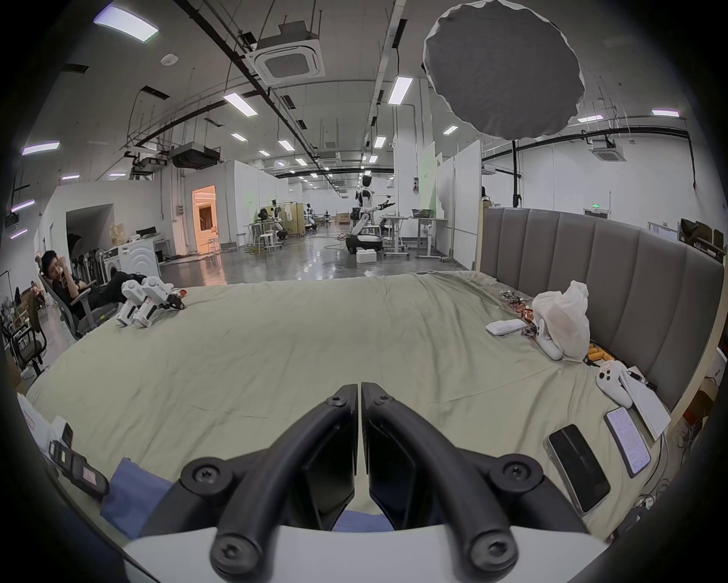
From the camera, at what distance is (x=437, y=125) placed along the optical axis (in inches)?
203.81

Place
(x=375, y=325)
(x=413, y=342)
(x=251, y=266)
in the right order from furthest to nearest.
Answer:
(x=251, y=266) > (x=375, y=325) > (x=413, y=342)

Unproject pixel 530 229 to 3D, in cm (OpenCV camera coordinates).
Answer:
(64.6, -24.4, 65.7)

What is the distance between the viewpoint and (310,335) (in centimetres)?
54.5

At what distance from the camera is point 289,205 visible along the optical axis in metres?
6.501

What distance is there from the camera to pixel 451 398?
330mm

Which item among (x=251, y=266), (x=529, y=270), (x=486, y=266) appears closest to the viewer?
(x=529, y=270)

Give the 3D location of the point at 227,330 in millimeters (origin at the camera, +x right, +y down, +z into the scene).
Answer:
(-416, 115, 565)

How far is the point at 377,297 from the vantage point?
0.781 meters

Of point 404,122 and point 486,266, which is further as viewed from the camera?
point 404,122

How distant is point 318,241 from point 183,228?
4818 millimetres

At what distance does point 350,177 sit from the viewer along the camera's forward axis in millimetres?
6574

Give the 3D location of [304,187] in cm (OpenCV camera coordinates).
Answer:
(-202.1, -353.4, 656.6)

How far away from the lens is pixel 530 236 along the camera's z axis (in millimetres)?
660

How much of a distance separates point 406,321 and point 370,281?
0.403 m

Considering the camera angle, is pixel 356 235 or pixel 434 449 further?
pixel 356 235

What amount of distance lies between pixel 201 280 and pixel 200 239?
383.4 cm

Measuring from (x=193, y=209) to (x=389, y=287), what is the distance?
7705 mm

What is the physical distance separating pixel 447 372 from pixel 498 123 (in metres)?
1.249

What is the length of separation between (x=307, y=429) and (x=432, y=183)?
13.361 feet

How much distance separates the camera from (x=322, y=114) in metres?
5.430

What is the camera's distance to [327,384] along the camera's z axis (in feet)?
1.247

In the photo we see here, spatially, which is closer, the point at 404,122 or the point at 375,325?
the point at 375,325
